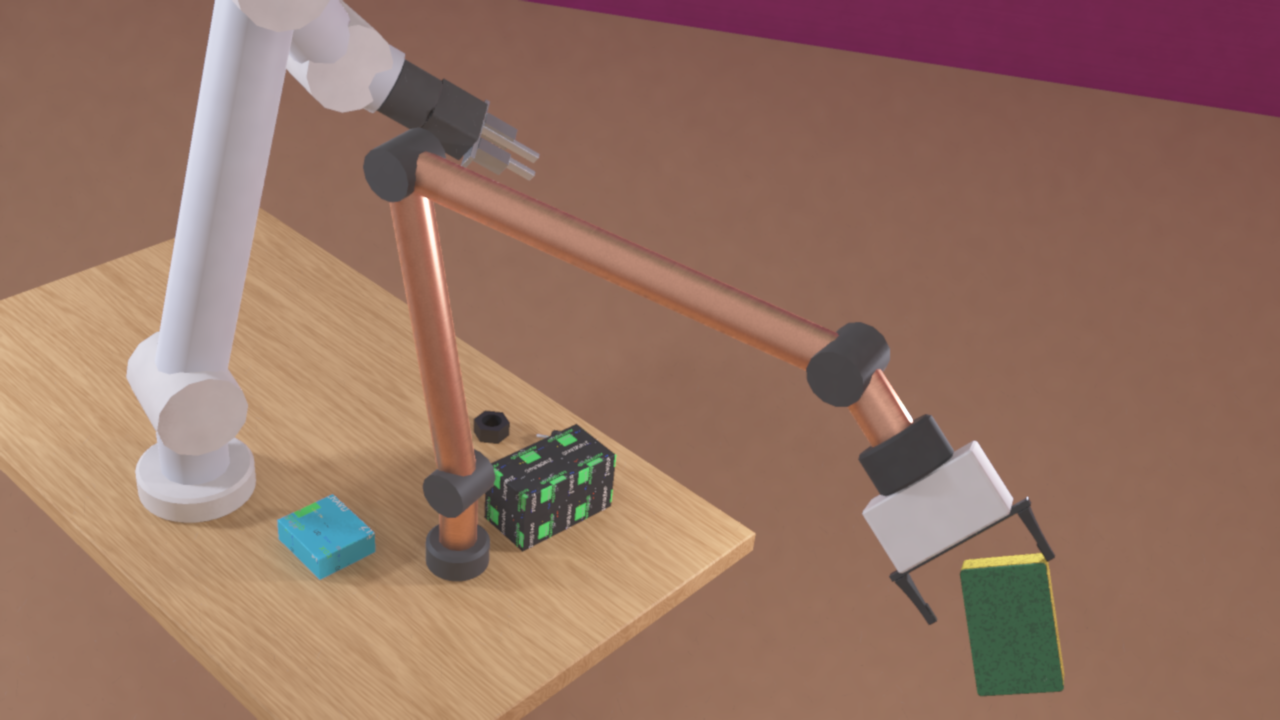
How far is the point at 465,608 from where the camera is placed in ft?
4.932

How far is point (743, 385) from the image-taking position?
2.971m

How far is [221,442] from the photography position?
1.538 metres

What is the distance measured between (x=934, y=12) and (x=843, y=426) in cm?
198.9

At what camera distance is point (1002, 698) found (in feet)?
7.613

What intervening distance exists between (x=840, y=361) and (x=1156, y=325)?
2.378 m

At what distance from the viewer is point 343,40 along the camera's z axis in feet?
4.827

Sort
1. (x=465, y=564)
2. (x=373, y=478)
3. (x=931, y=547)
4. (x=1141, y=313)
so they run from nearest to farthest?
(x=931, y=547), (x=465, y=564), (x=373, y=478), (x=1141, y=313)

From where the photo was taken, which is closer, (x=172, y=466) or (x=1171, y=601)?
(x=172, y=466)

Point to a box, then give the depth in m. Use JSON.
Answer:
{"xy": [326, 536], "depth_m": 1.531}

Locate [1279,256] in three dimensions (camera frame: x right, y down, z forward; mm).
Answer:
(1636, -265, 3646)

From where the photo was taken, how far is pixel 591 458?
160.2 centimetres

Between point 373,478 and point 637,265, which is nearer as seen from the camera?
point 637,265

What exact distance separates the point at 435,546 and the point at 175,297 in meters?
0.374

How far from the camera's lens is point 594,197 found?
357.5 cm

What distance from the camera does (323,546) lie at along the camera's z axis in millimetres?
1518

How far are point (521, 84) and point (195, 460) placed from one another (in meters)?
2.689

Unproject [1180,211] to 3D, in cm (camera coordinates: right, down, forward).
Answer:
(144.2, -39.6, 380.3)
